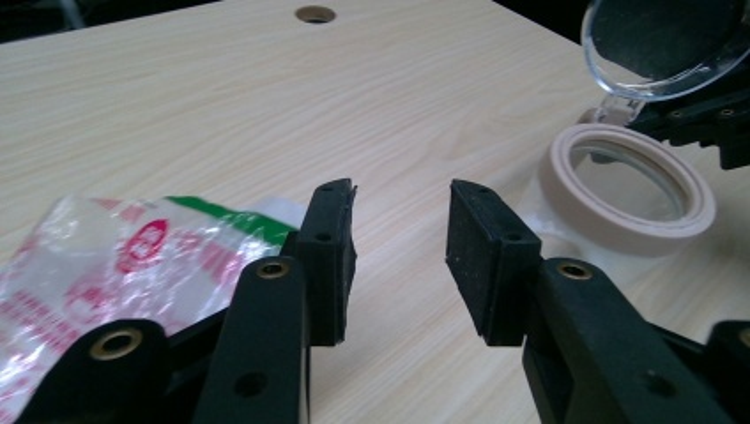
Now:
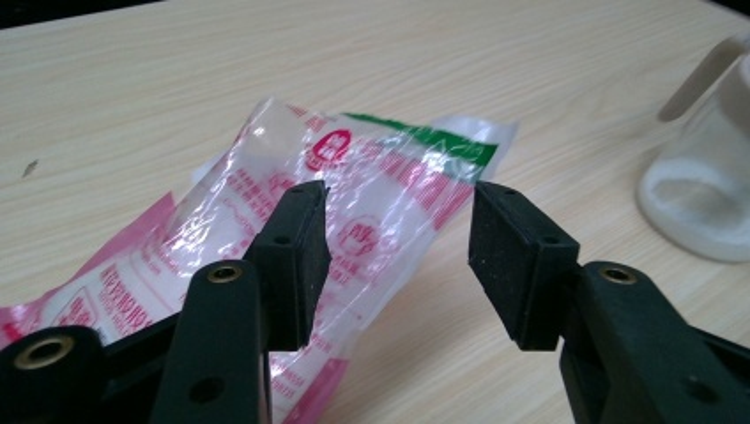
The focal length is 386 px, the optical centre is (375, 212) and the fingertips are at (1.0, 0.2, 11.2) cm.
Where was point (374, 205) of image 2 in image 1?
[188, 307]
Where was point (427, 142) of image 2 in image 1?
[246, 230]
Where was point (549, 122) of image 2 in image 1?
[409, 166]
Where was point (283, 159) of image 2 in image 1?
[89, 263]
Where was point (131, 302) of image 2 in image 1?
out of view
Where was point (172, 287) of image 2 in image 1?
out of view
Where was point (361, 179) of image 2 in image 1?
[177, 277]
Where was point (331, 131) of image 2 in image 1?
[148, 222]
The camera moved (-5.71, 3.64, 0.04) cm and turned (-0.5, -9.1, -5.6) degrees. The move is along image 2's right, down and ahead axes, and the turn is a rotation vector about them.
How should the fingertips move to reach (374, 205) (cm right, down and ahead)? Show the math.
Same point in image 1: (188, 307)
Lens distortion: small
With the camera's turn undone = (188, 307) rotated by (0.5, 9.1, 5.6) degrees = (252, 283)
Parallax in x = 252 - 374 = -122 px
Pixels from centre = 252 - 375 = -123 px
Depth = (focal length * move right - pixels from centre * move ahead) / parallax = (386 * (-5.71) - (-123) * 0.04) / (-122) = (-2204.06 - (-4.92)) / (-122) = -2199.14 / (-122) = 18.0 cm
Right of the camera = (x - centre x) * depth / focal length = (374 - 375) * 18.0 / 386 = 0.0 cm
Down from the camera = (y - centre y) * depth / focal length = (205 - 212) * 18.0 / 386 = -0.3 cm
Offset = (right, down, depth) - fingertips = (0.0, -0.3, 18.0) - (1.0, 0.2, 11.2) = (-1.0, -0.5, 6.8) cm
Between the fingers? no
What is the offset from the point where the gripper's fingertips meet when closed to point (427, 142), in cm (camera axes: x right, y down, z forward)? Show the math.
Same point in image 1: (246, 230)
Lens distortion: small
With the camera's turn undone = (246, 230) rotated by (0.5, 9.1, 5.6) degrees = (310, 217)
Parallax in x = 310 - 427 = -117 px
Pixels from centre = 310 - 375 = -65 px
Depth = (focal length * move right - pixels from centre * move ahead) / parallax = (386 * (-5.71) - (-65) * 0.04) / (-117) = (-2204.06 - (-2.6)) / (-117) = -2201.46 / (-117) = 18.8 cm
Right of the camera = (x - centre x) * depth / focal length = (427 - 375) * 18.8 / 386 = 2.5 cm
Down from the camera = (y - centre y) * depth / focal length = (142 - 212) * 18.8 / 386 = -3.4 cm
Offset = (right, down, depth) - fingertips = (2.5, -3.4, 18.8) - (1.0, 0.2, 11.2) = (1.5, -3.6, 7.6) cm
Between the fingers? no
